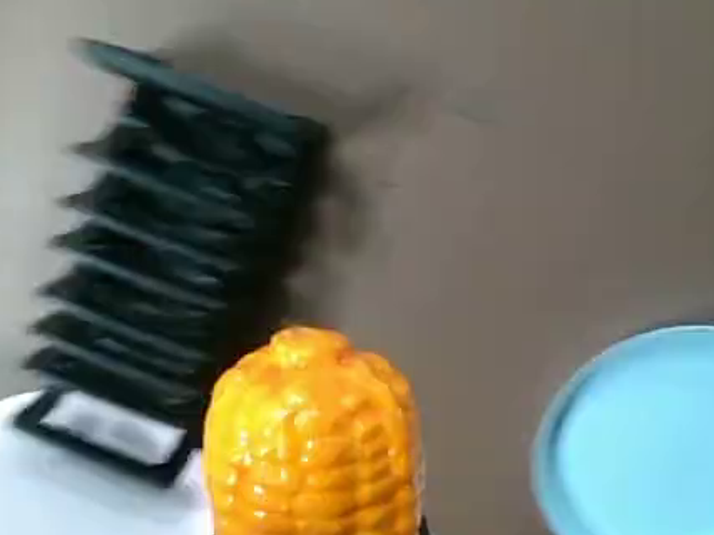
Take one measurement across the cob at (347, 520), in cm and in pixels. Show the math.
True span ≈ 3.8 cm
Endpoints: (214, 520), (420, 520)
Span in the image = 420 − 214 = 206 px
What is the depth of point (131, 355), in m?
0.381
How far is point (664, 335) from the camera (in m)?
0.402
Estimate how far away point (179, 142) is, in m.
0.378
